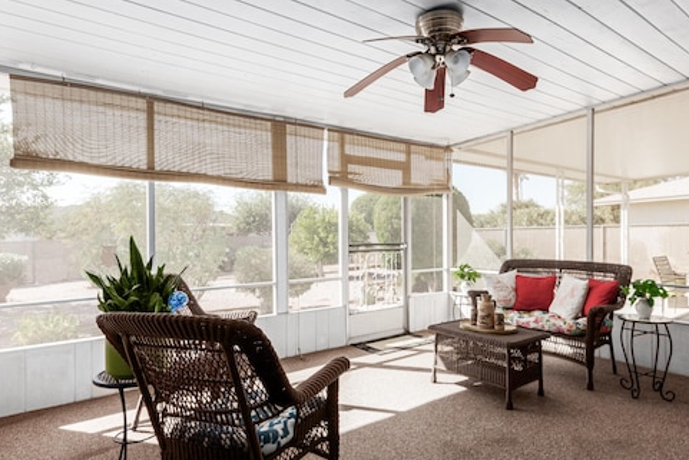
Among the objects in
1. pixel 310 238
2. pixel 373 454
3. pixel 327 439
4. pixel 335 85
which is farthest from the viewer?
pixel 310 238

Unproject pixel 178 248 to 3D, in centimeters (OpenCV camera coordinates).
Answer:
(-145, 16, 437)

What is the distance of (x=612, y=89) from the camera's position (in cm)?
394

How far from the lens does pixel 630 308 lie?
4253mm

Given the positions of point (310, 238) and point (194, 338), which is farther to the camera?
point (310, 238)

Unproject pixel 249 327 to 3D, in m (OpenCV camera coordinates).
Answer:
(-0.32, 0.34, 1.72)

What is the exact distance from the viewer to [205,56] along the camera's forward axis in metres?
3.34

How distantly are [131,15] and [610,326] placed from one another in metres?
4.14

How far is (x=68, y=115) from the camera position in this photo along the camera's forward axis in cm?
372

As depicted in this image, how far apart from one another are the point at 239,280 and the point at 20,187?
1.90 metres

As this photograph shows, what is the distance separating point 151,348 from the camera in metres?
1.94

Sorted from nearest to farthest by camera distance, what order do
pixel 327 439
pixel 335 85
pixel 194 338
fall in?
pixel 194 338 → pixel 327 439 → pixel 335 85

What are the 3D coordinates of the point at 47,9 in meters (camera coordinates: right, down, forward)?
(-1.59, -1.19, 2.66)

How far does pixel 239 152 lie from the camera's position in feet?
15.0

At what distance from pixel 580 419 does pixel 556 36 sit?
8.15 ft

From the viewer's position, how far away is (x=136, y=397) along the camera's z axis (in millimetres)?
3929

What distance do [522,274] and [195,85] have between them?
365 cm

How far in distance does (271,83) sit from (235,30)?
1018 millimetres

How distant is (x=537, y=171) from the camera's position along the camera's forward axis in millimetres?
5174

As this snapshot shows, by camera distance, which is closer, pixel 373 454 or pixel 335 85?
pixel 373 454

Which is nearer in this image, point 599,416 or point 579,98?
point 599,416

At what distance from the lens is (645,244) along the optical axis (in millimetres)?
4168

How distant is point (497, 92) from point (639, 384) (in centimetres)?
264
